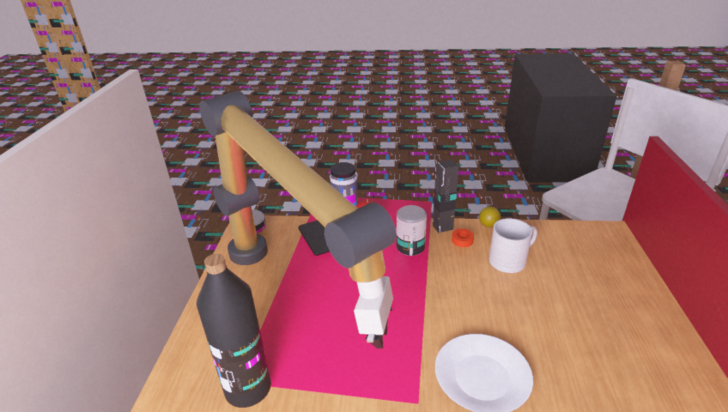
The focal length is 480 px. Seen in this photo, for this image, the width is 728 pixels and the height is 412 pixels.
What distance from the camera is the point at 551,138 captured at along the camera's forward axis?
2.707 metres

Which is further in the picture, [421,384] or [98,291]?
[98,291]

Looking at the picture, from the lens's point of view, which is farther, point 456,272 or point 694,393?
point 456,272

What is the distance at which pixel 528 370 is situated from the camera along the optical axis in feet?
2.938

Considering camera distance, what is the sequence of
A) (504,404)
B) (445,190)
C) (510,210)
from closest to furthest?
1. (504,404)
2. (445,190)
3. (510,210)

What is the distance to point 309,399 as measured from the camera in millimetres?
881

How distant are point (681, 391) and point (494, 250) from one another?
1.462ft

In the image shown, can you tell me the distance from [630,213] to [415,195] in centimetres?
157.5

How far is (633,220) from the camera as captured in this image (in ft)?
4.137

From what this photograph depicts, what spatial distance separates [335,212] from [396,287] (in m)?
0.443

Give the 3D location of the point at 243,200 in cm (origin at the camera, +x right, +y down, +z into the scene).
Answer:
(-28.0, -1.3, 111.7)

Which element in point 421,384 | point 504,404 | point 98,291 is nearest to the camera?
point 504,404

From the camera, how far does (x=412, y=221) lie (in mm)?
1153

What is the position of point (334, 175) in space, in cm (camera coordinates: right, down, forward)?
(-8.0, -8.3, 130.1)

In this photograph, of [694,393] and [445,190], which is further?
[445,190]

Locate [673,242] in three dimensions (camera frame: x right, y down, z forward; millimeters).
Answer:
(691, 82, 1073)

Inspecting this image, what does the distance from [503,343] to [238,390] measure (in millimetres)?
510

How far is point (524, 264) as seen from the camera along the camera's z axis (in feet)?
3.782

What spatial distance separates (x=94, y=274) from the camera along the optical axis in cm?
102.4

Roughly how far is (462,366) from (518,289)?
0.879 ft

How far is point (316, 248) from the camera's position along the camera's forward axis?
1.238 m

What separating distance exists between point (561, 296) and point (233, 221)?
77.7cm

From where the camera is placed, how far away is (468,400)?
858 millimetres
